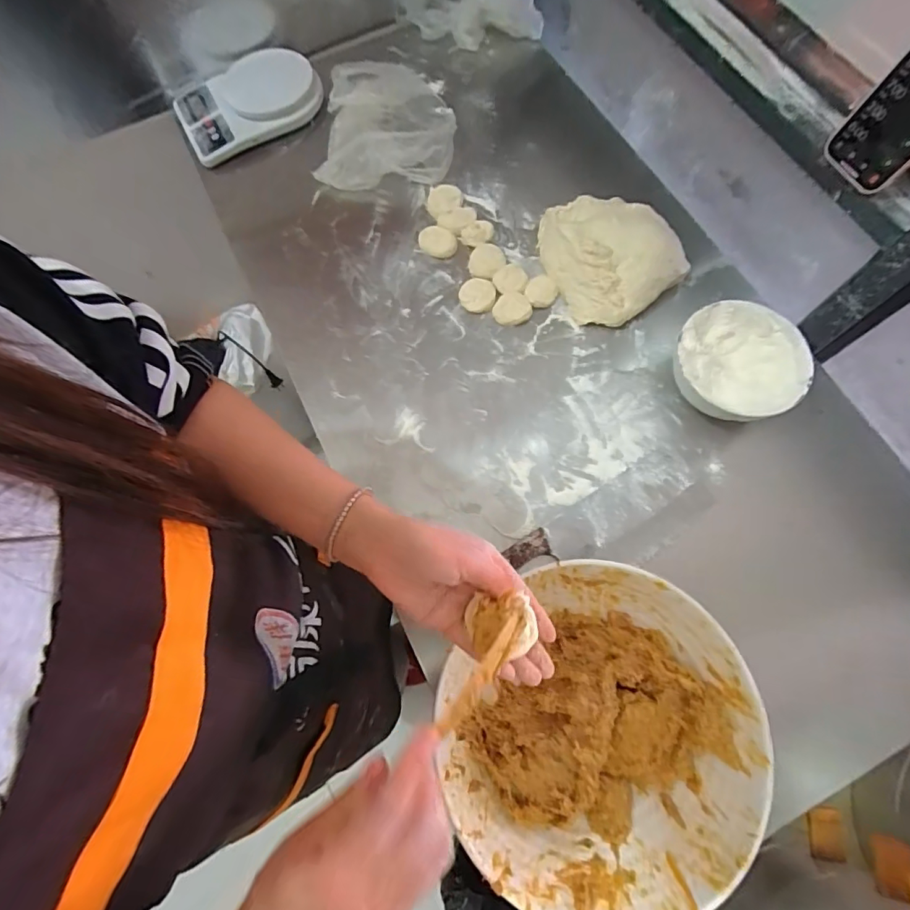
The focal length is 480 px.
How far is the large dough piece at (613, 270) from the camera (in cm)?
62.8
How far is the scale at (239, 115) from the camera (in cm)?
75.0
